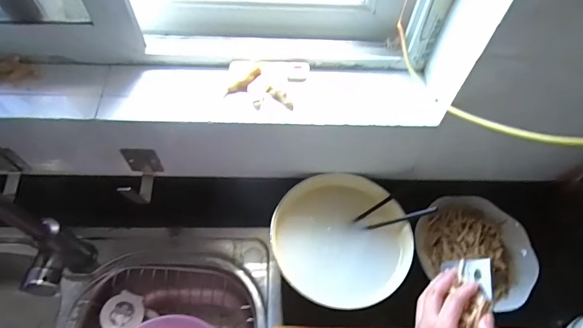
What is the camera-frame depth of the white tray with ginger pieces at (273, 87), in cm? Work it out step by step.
Edges: (230, 72), (309, 73)
Real span across the line of sight ≈ 10.7 cm
Apparent span = √((309 - 230)² + (73 - 72)²) = 79 px
Focal length ≈ 370 px
Distance = focal length × real span / apparent span = 370 × 10.7 / 79 = 50.1 cm
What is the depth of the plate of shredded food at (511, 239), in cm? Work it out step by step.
Edges: (417, 221), (536, 281)
Real span across the line of sight ≈ 21.4 cm
Apparent span = √((536 - 417)² + (281 - 221)²) = 133 px
Distance = focal length × real span / apparent span = 370 × 21.4 / 133 = 59.5 cm
